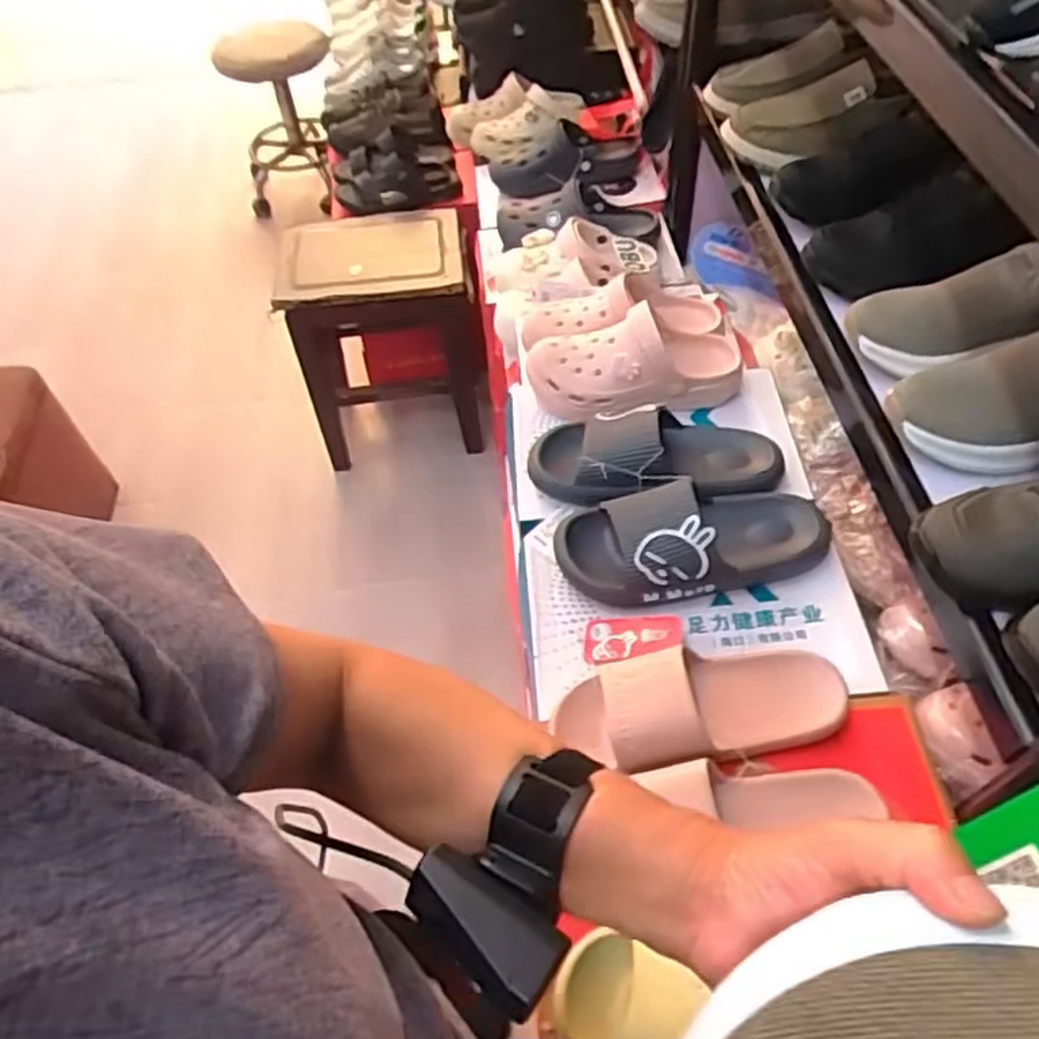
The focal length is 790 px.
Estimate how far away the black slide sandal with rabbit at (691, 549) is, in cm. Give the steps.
Opposite edges: (557, 563), (822, 512)
True size ≈ 26.1 cm
Apparent size = √((822 - 557)² + (563 - 512)²) = 270 px
Distance = focal length · true size / apparent size = 790 · 26.1 / 270 = 76.4 cm
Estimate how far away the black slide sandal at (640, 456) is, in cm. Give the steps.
Opposite edges: (527, 463), (780, 448)
True size ≈ 26.3 cm
Apparent size = √((780 - 527)² + (463 - 448)²) = 253 px
Distance = focal length · true size / apparent size = 790 · 26.3 / 253 = 82.1 cm
